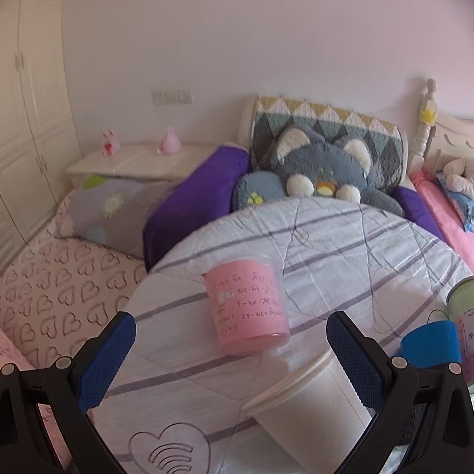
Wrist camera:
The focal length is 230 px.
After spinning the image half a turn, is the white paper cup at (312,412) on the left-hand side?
yes
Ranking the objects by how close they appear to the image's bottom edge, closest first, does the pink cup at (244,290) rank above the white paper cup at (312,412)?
no
